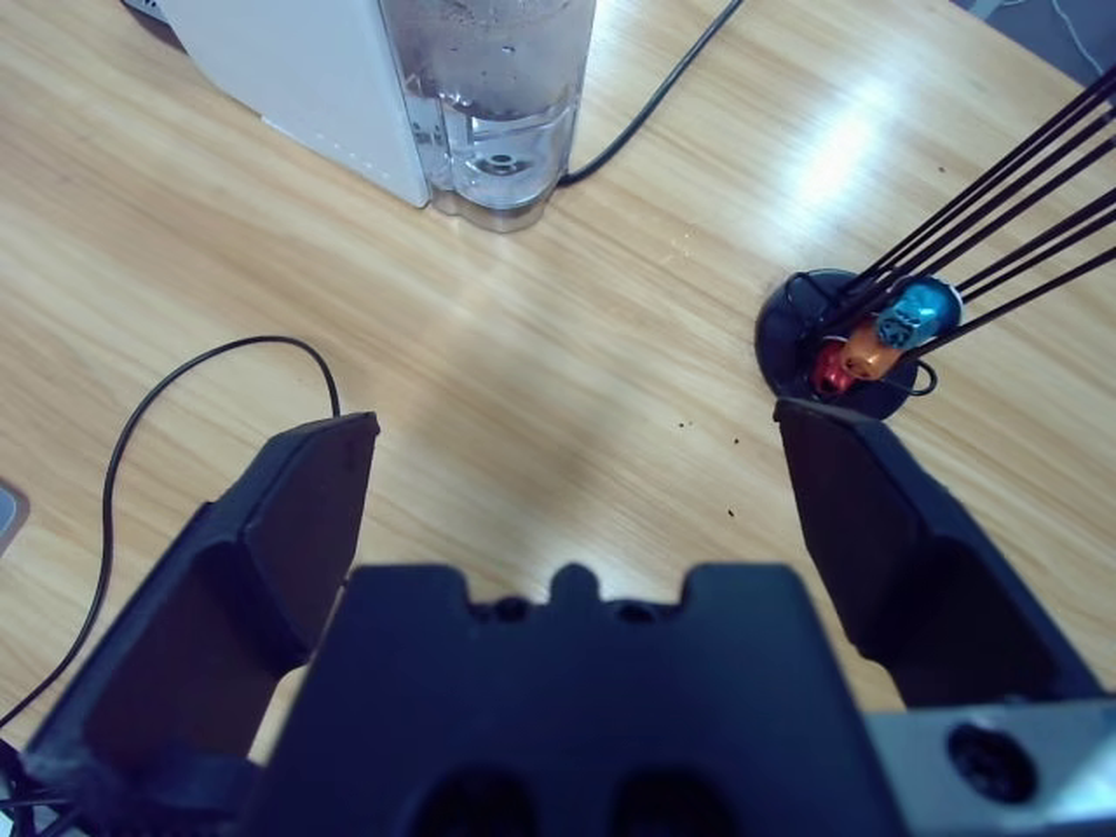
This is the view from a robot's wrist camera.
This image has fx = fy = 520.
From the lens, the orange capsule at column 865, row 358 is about 0.28 meters away.
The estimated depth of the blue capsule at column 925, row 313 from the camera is 0.24 meters.
